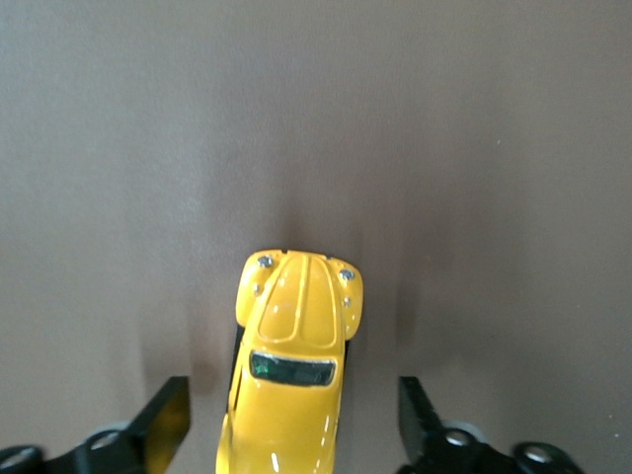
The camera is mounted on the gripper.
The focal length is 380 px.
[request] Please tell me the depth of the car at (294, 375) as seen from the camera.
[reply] Roughly 12.9 centimetres.
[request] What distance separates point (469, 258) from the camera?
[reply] Roughly 16.3 centimetres.
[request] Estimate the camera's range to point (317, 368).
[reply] Roughly 13.1 centimetres.
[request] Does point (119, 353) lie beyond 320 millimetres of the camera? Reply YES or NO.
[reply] NO.
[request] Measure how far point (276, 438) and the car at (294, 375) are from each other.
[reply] Roughly 2.1 centimetres.
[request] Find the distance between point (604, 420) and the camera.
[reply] Roughly 17.3 centimetres.
